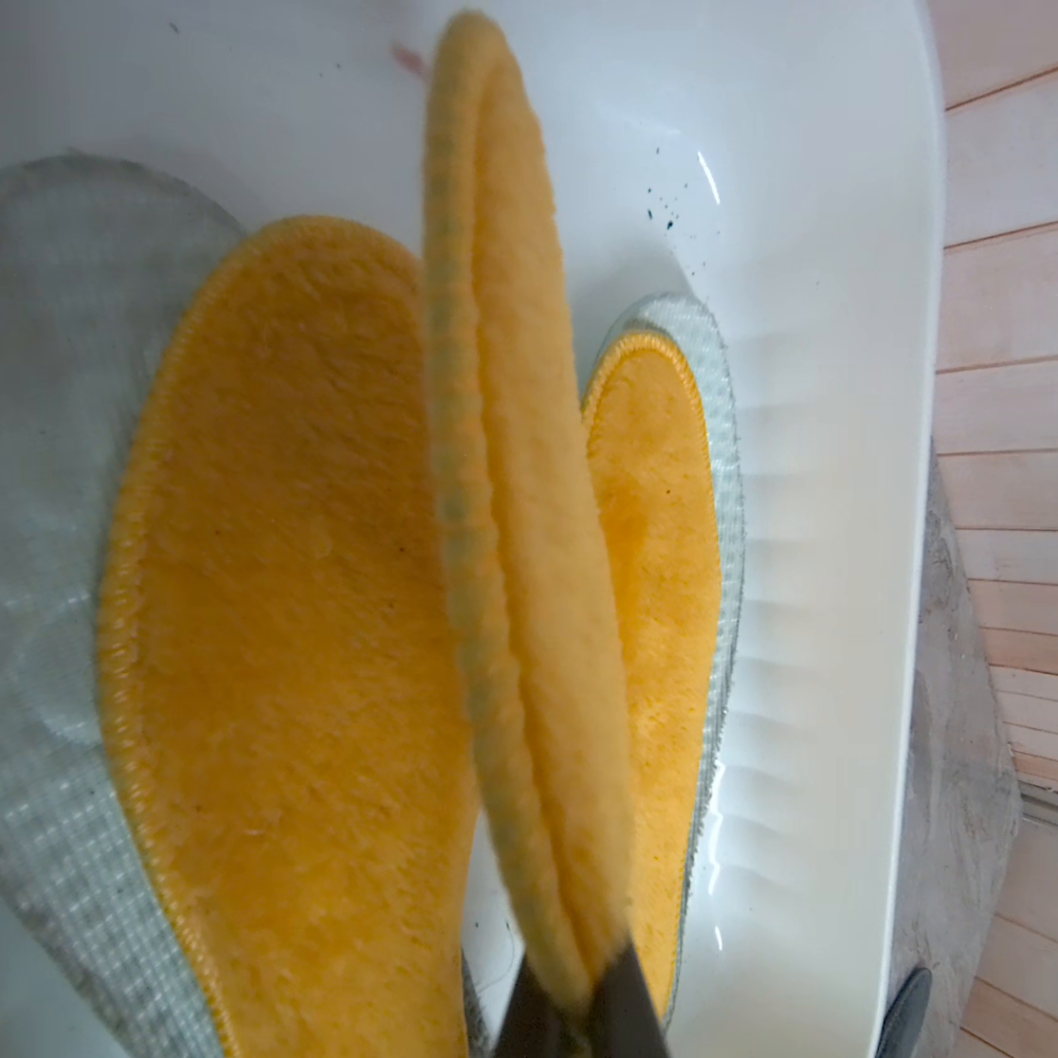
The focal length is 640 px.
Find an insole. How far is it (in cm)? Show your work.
Location: (64, 263)
Endpoints: (48, 949), (54, 157)
Size in the image = sqrt((54 - 48)^2 + (949 - 157)^2) = 792 px
Actual size: about 11.7 cm
Distance = focal length * actual size / size in the image = 640 * 11.7 / 792 = 9.5 cm
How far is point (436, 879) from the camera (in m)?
0.131
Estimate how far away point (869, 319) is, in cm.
19.3
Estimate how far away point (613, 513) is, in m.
0.175
